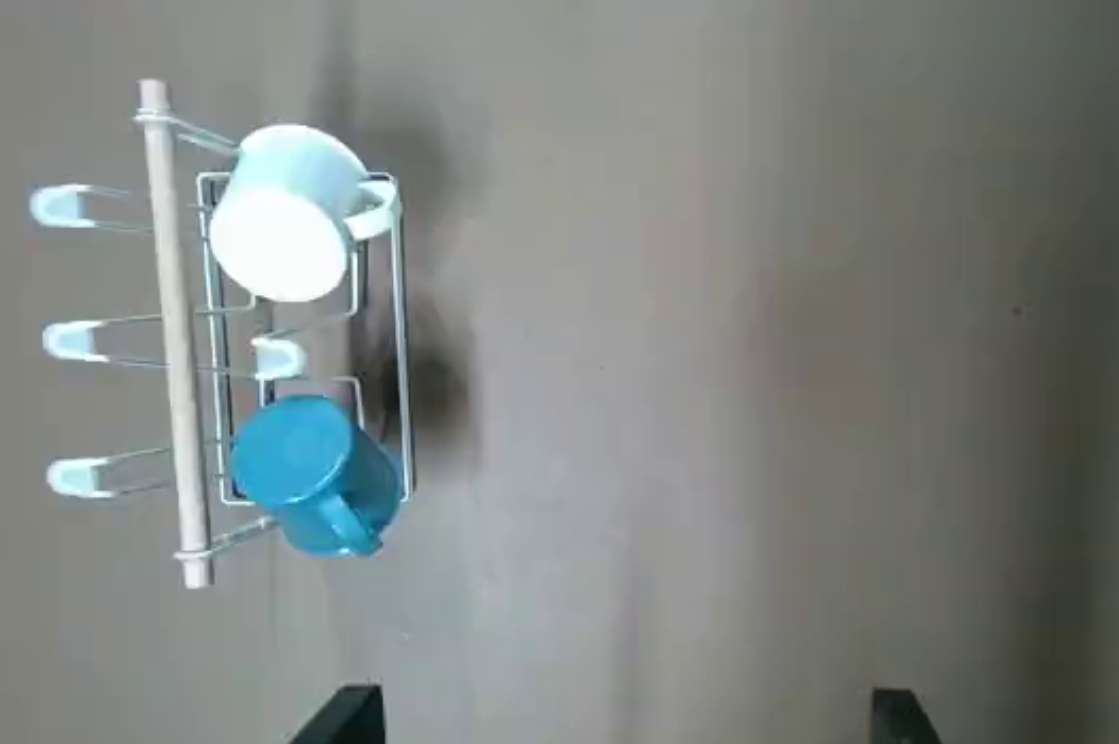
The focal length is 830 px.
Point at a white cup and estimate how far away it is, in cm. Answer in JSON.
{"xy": [294, 211], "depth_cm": 40.5}
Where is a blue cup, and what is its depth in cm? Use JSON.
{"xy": [315, 475], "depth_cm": 42.4}
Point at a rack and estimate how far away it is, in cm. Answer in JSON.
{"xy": [177, 336], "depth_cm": 40.3}
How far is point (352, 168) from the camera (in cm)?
44.8
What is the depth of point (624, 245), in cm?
57.2
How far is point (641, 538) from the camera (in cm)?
60.0
